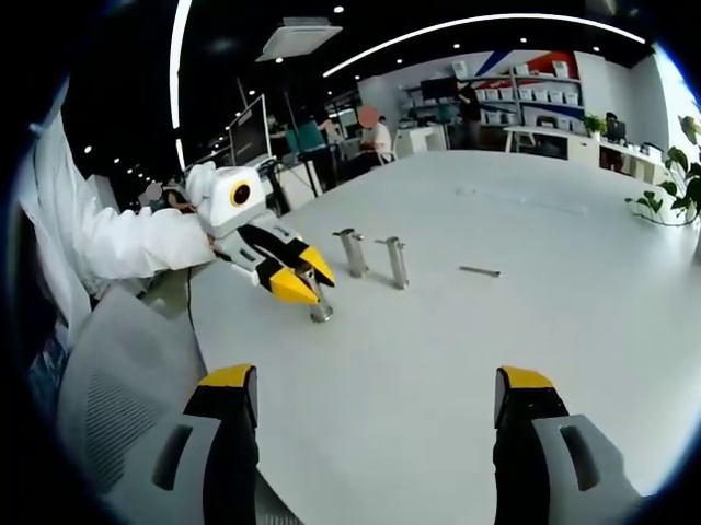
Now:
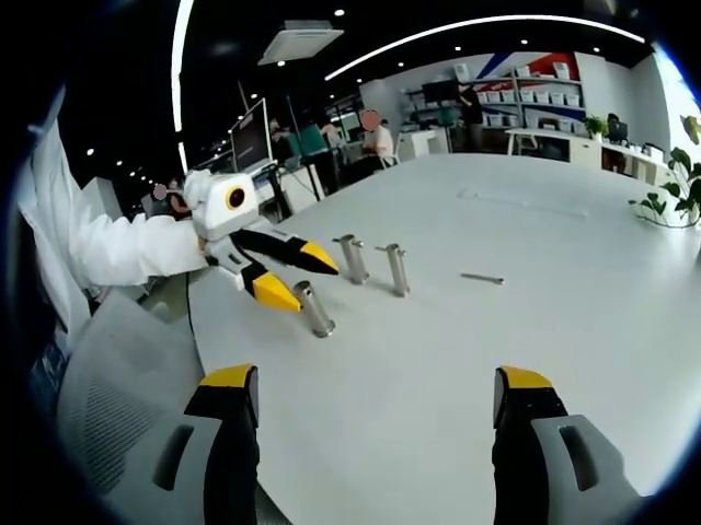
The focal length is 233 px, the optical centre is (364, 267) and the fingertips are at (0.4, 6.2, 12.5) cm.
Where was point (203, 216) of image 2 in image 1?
[207, 211]
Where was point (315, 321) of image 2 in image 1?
[316, 312]
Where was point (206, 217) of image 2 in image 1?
[211, 213]
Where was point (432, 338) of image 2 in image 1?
[430, 329]
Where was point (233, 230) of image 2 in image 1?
[240, 224]
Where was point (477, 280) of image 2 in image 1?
[474, 273]
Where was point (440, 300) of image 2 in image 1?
[439, 292]
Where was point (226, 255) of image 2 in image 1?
[237, 251]
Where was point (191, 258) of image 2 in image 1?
[198, 252]
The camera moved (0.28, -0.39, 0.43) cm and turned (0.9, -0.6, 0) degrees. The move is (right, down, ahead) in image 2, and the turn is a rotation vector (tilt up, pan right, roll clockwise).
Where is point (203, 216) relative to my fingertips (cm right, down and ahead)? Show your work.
Same point in image 1: (207, 211)
Lens distortion: too large to triangulate
Depth ≈ 20.0 cm
Right of the camera ≈ -17.2 cm
Down from the camera ≈ -5.5 cm
Offset = (right, down, depth) − fingertips = (-17.2, -5.5, 20.0) − (0.4, 6.2, 12.5) = (-17.6, -11.7, 7.5) cm
Would closing now pinch that exact spot? no
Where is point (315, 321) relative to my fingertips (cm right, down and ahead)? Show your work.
Same point in image 1: (316, 312)
Lens distortion: small
Without the rotation = (316, 312) rotated by (-0.9, 0.6, 0) degrees = (318, 316)
Parallax in y = 316 − 321 = -5 px, too small to triangulate
Depth ≈ 23.1 cm
Right of the camera ≈ -5.0 cm
Down from the camera ≈ 5.5 cm
Offset = (right, down, depth) − fingertips = (-5.0, 5.5, 23.1) − (0.4, 6.2, 12.5) = (-5.4, -0.7, 10.6) cm
Would closing now pinch that exact spot? no
